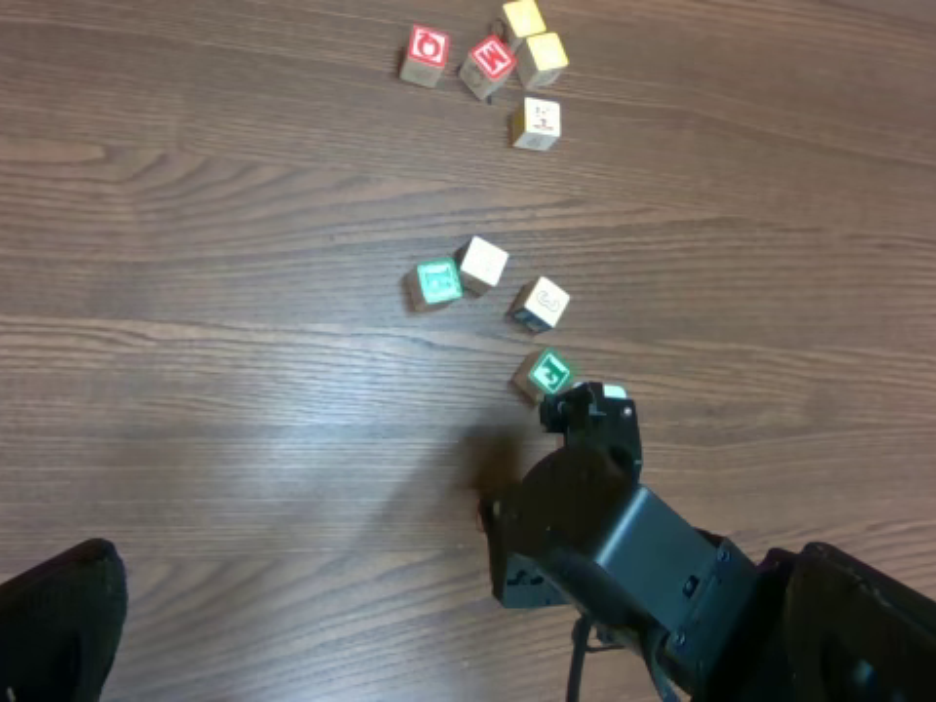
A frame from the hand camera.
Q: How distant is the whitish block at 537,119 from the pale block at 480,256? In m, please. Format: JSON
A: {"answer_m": 0.13}
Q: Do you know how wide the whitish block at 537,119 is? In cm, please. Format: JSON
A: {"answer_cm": 4}
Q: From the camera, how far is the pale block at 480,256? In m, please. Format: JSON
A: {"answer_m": 0.47}
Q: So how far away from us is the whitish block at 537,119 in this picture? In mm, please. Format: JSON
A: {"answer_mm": 506}
